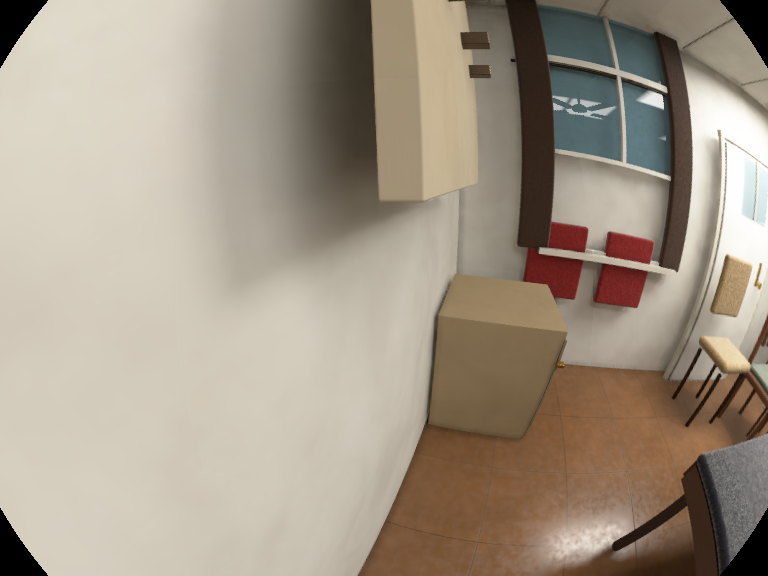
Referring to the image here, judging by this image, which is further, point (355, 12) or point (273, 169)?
point (355, 12)

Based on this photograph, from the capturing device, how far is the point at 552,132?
1193mm

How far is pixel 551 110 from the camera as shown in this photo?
1135mm

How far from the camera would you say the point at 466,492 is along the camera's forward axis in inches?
40.18

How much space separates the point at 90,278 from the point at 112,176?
0.06m

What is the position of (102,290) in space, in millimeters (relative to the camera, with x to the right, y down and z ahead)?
(-170, 2, 96)

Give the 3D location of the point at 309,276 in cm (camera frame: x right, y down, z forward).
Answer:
(-8.8, -1.4, 30.7)

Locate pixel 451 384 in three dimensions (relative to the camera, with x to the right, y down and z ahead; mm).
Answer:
(350, 500, 1291)

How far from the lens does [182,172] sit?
139 mm

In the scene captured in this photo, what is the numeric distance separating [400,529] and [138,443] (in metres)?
1.28

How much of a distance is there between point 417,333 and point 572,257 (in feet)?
4.15

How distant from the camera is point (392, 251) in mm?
567

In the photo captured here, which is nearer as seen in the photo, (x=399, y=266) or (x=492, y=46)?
(x=399, y=266)

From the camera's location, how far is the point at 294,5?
16.8 cm

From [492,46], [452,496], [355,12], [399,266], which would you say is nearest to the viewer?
[355,12]

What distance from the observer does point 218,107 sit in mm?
149

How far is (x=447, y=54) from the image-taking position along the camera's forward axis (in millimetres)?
201

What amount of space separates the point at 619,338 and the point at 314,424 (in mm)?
2357

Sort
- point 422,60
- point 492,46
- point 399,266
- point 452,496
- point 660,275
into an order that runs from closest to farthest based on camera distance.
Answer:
point 422,60 < point 399,266 < point 452,496 < point 492,46 < point 660,275

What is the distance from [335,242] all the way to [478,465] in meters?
1.43

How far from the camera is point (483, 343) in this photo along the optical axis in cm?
113.5

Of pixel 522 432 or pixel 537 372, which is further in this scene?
pixel 522 432

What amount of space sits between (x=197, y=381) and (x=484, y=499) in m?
1.42
